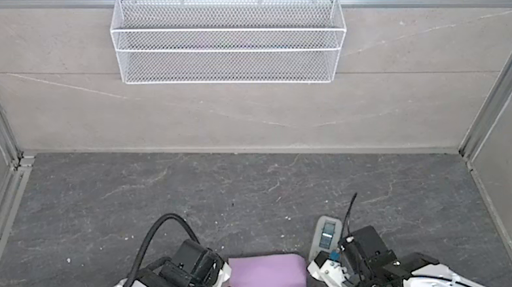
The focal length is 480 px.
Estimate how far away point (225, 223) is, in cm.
109.0
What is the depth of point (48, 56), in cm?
104.5
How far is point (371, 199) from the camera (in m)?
1.137
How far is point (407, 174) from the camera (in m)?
1.189
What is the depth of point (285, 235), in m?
1.067
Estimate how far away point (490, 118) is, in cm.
115.1
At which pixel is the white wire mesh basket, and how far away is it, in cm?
(152, 48), 95.2 cm
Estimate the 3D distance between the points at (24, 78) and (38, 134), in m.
0.162
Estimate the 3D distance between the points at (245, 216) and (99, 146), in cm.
44.4
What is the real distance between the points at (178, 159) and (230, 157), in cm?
13.4
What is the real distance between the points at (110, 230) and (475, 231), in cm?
82.6
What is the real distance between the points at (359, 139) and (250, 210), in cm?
36.8
